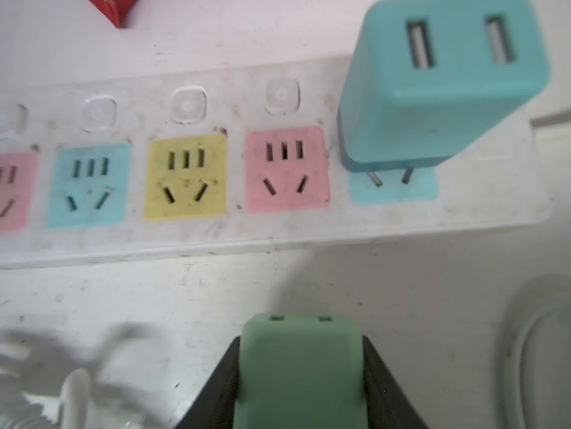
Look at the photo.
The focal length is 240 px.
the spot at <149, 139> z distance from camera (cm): 11
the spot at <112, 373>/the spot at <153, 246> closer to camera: spot at <153, 246>
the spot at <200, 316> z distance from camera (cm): 12
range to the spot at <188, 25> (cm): 16
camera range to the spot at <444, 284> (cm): 11
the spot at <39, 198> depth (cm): 11
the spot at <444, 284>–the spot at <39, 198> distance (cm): 18
